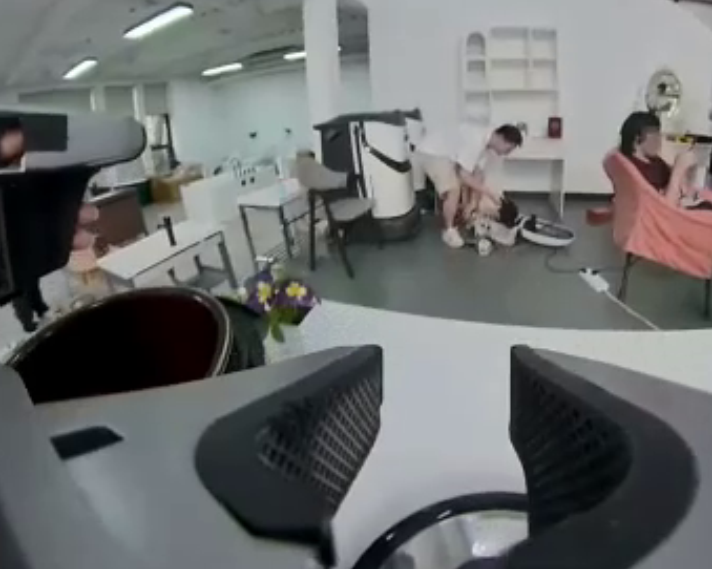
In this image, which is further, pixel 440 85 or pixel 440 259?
pixel 440 85

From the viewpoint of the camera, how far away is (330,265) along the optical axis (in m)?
2.468

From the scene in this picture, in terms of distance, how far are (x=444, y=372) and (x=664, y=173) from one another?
6.127ft

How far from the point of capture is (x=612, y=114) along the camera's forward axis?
2188mm

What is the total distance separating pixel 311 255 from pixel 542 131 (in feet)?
8.344

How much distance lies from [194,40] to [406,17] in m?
3.728

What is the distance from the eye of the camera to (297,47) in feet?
16.203

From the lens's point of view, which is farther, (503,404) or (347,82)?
(347,82)

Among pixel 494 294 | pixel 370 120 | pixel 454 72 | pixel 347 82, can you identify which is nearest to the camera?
pixel 494 294

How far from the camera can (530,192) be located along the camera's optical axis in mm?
3129

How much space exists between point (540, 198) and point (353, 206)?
2.251 metres

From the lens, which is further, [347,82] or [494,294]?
[347,82]

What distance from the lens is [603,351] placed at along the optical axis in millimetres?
384

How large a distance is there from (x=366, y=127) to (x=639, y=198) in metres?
1.920

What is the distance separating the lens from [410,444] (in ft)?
1.200

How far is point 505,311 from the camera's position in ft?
5.451

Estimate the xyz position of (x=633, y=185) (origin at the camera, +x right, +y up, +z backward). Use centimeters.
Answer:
(136.7, 42.3, -113.6)

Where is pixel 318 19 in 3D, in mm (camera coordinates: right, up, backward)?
(-506, 2356, -2337)

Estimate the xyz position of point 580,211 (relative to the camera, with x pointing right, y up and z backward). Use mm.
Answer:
(2228, 642, -2595)

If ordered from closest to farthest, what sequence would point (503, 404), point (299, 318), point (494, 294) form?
point (503, 404) → point (299, 318) → point (494, 294)

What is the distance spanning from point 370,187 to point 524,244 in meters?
1.297

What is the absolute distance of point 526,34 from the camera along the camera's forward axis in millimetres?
2128

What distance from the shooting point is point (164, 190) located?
640.2cm
